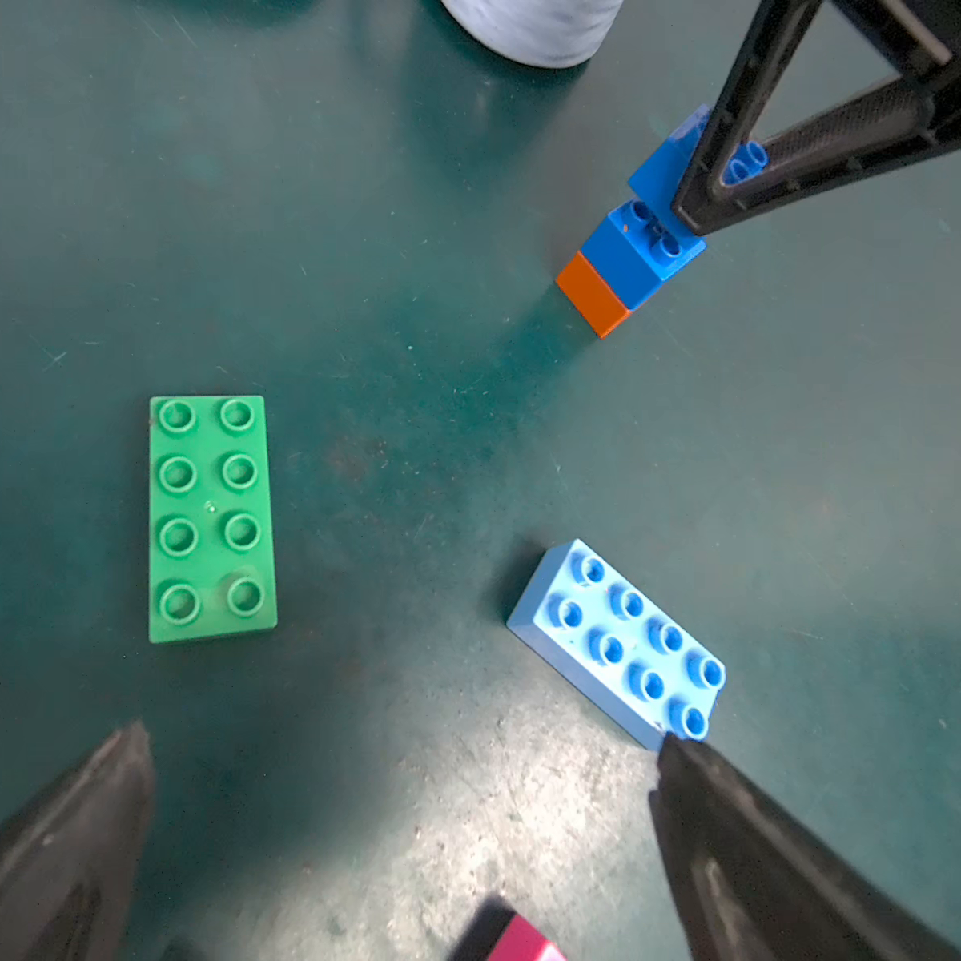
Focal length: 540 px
axial distance tip to the long green plastic brick: 62 millimetres.
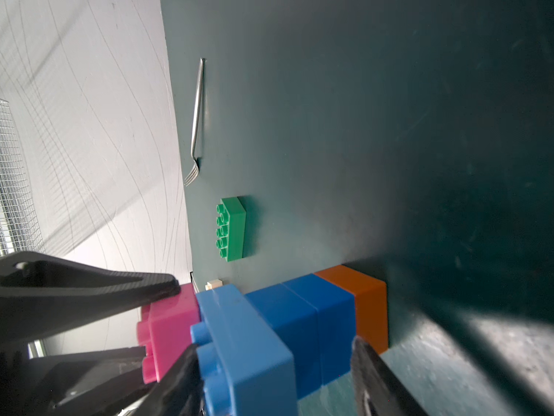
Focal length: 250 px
axial distance tip to the studded spoon at (197, 104): 355 millimetres.
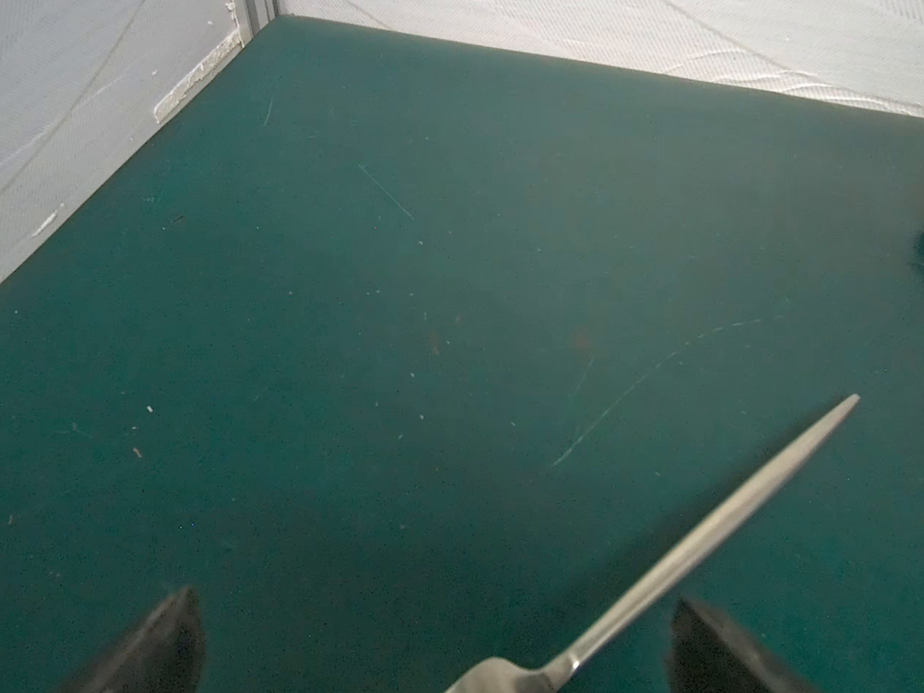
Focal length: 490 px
axial distance tip to the silver fork at (693, 541): 56 millimetres.
